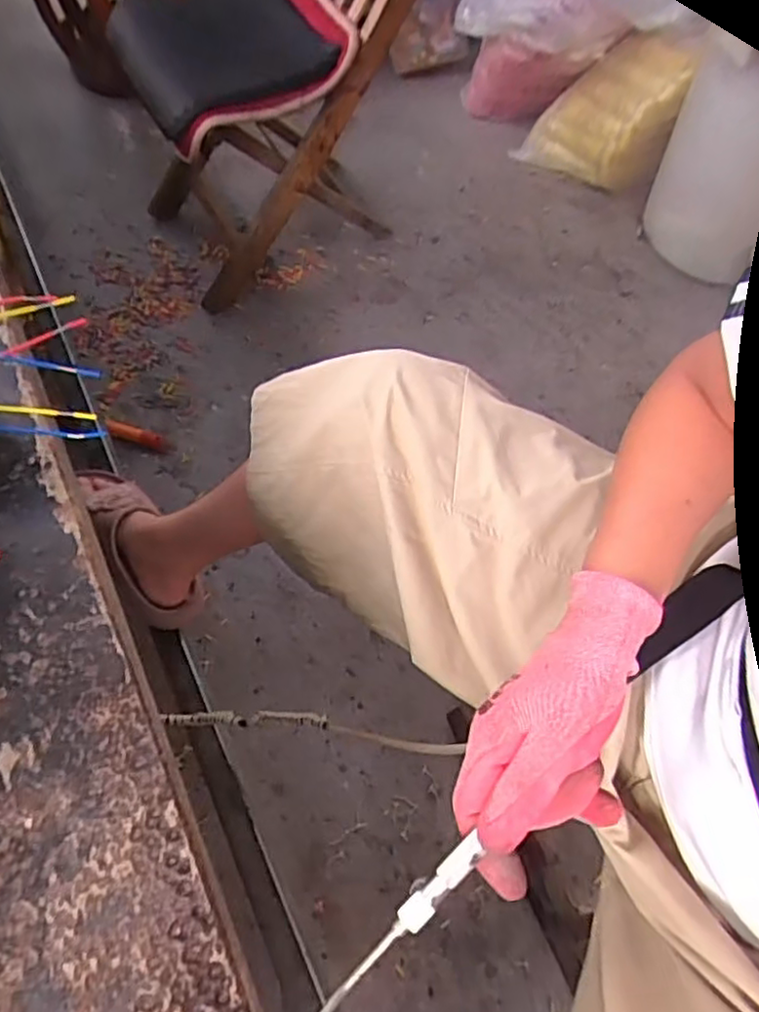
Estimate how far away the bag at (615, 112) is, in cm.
137.5
